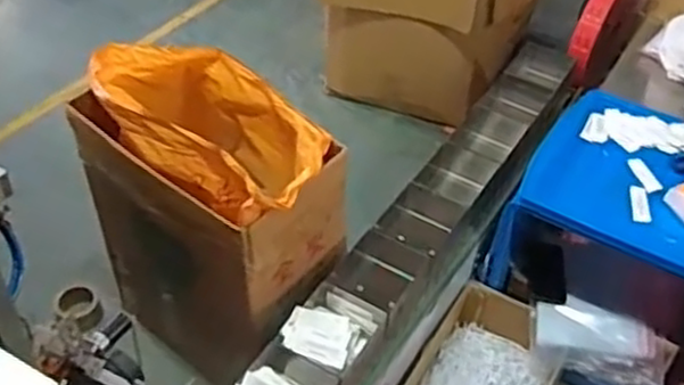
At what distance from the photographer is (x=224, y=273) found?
4.484ft

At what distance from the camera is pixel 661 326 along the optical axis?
1567mm

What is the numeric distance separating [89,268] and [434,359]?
0.79m

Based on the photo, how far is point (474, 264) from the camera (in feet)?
5.32

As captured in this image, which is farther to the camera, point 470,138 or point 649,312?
point 470,138

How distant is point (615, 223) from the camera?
1444 mm

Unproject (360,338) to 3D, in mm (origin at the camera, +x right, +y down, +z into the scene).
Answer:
(30, 242, 1308)

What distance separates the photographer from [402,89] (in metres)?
2.22

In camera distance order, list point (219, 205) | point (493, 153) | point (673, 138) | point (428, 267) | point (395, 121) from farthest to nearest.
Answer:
1. point (395, 121)
2. point (493, 153)
3. point (673, 138)
4. point (428, 267)
5. point (219, 205)

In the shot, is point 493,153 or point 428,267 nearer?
point 428,267

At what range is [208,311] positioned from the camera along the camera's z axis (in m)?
1.44

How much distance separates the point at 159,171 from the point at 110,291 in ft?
1.86

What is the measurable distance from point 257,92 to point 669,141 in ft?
2.82

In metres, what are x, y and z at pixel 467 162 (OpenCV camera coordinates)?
(0.285, -0.069, 1.786)

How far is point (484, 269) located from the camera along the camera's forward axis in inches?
64.74

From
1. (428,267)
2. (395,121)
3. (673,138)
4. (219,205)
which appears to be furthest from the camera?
(395,121)

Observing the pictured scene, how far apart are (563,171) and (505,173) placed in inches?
5.13

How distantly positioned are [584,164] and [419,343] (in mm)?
497

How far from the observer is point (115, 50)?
146.8 cm

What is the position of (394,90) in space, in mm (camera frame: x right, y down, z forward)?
(149, -289, 2228)

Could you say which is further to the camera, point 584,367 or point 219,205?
point 584,367

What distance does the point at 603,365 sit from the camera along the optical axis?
59.79 inches

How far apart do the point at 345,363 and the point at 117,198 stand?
58.6 cm
